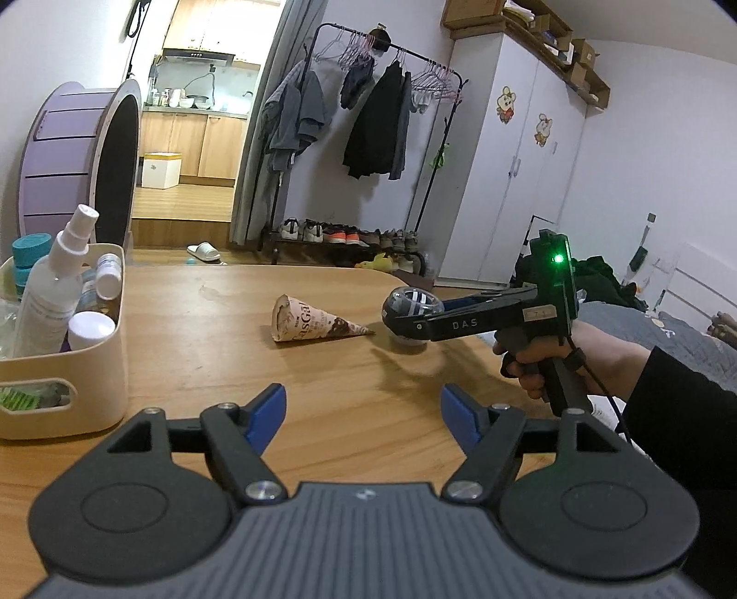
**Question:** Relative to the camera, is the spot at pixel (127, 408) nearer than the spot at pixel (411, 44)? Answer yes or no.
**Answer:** Yes

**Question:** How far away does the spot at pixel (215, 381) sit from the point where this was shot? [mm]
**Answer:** 252

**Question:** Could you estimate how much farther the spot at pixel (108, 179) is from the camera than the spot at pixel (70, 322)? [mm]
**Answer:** 1070

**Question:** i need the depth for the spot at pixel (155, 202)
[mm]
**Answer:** 2128

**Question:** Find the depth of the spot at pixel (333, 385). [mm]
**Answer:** 288

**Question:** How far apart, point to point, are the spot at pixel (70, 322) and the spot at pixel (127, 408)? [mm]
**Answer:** 82

